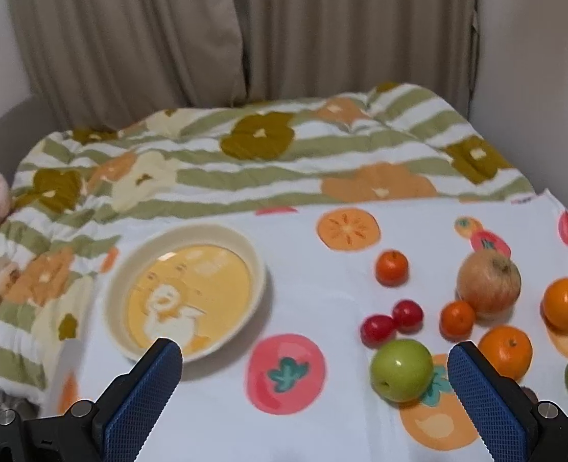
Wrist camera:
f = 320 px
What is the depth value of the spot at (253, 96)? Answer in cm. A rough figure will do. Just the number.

125

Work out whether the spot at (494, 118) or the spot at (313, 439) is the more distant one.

spot at (494, 118)

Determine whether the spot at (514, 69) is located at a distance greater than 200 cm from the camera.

no

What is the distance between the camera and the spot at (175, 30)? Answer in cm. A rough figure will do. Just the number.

105

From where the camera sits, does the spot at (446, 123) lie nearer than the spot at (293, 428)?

no

